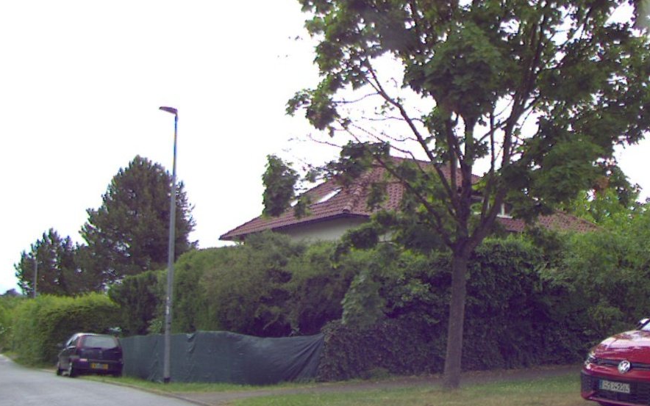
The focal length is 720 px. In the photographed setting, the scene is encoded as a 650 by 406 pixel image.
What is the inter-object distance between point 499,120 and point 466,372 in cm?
519

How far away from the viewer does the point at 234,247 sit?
19.3 metres

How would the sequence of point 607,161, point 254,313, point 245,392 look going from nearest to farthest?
point 607,161 < point 245,392 < point 254,313

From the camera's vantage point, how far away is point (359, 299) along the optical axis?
1040cm

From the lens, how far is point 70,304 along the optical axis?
34138 millimetres

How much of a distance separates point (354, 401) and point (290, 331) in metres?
8.27

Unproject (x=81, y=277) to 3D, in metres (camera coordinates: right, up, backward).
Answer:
(-17.63, -5.21, -53.03)

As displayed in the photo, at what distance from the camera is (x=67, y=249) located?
57281 mm

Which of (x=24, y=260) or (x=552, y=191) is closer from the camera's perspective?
(x=552, y=191)

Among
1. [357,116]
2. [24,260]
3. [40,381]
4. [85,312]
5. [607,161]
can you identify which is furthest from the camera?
[24,260]

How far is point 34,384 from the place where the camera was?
14.6 metres

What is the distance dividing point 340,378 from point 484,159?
552 cm

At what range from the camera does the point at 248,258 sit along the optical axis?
1619 cm

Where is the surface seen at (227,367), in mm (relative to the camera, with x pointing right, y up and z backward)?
(-2225, -3604, -16319)

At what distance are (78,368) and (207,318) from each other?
6.62 metres

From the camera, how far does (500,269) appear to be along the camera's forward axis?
1611cm

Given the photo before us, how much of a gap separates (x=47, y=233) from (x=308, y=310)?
45726 millimetres

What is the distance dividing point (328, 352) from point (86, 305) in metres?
22.6

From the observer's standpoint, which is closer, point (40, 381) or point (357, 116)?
point (357, 116)

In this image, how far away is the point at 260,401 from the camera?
10.0 m

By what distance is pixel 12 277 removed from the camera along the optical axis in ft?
179

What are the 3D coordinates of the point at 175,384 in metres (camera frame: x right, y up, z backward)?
(-2.90, -3.38, -13.85)

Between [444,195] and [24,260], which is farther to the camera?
[24,260]
